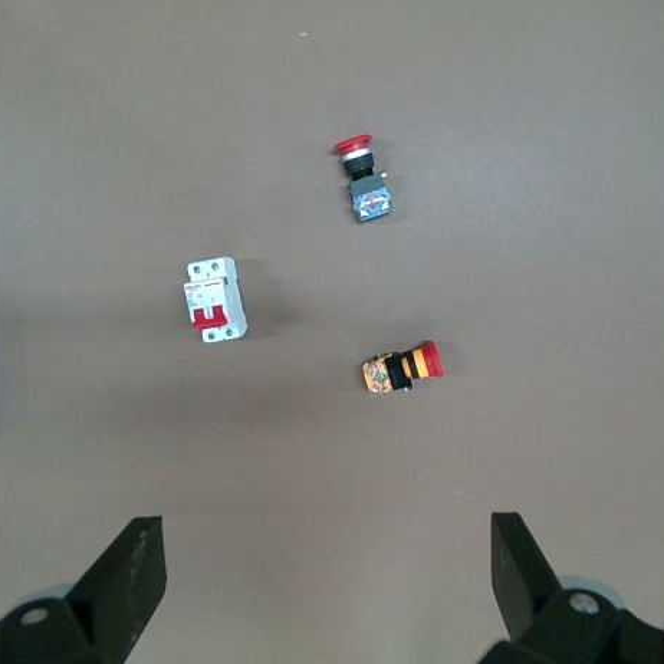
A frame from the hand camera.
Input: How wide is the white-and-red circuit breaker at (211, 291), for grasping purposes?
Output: Edge to edge, the white-and-red circuit breaker at (211, 291) spans 1.9 inches.
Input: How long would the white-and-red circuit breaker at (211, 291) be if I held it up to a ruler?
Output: The longest measurement of the white-and-red circuit breaker at (211, 291) is around 3.0 inches.
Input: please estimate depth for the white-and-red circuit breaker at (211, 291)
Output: In this image, the depth of the white-and-red circuit breaker at (211, 291) is roughly 19.8 inches.
